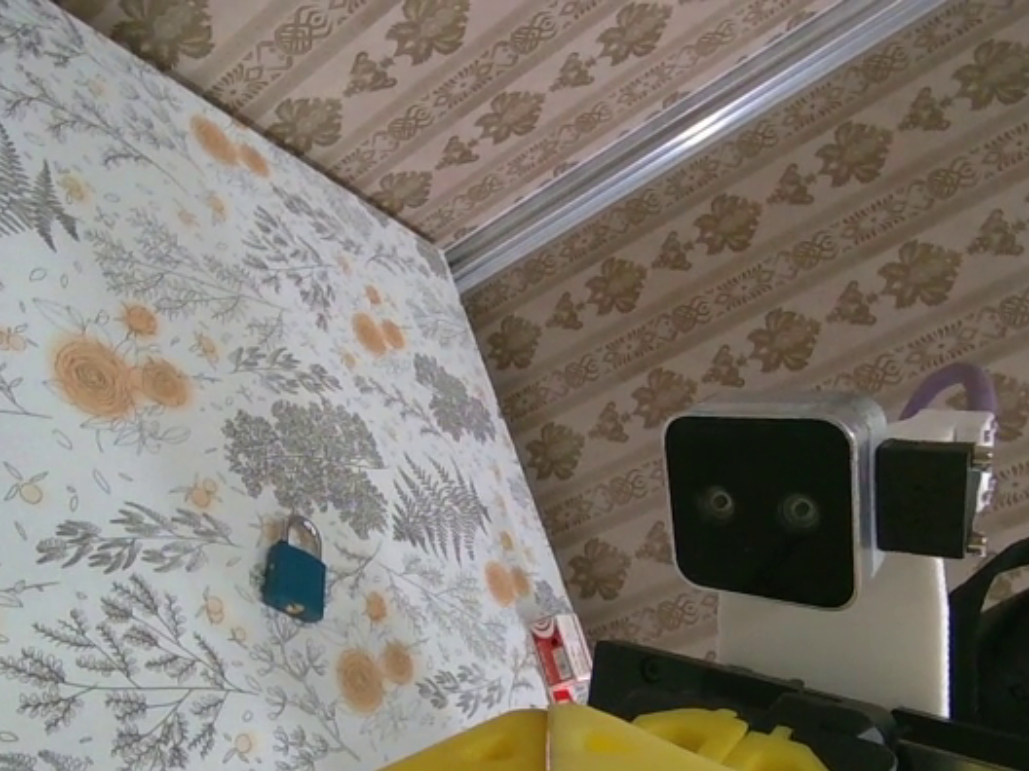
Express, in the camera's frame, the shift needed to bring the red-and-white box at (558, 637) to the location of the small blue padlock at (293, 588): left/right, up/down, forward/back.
6.0 inches left, 3.1 inches up, 9.2 inches back.
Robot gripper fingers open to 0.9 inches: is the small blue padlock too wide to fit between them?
Yep.
